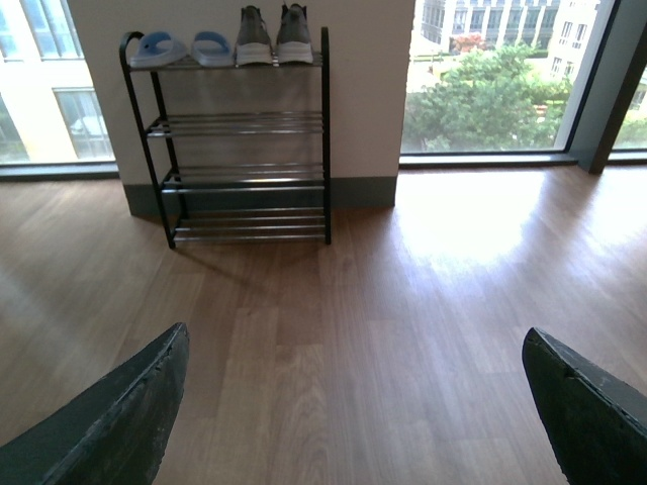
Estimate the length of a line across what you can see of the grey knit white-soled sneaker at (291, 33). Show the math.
True span ≈ 7.6 cm
Endpoints: (279, 33), (308, 33)
Span in the image = 308 - 279 = 29 px
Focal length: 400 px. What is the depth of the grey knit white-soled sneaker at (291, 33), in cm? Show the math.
Distance = focal length · true span / span in the image = 400 · 7.6 / 29 = 104.8 cm
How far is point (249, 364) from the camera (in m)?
0.84
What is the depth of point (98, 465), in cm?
6.5
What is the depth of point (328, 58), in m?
1.01
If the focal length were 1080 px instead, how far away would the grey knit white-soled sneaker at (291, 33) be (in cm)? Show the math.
Distance = focal length · true span / span in the image = 1080 · 7.6 / 29 = 283.0 cm
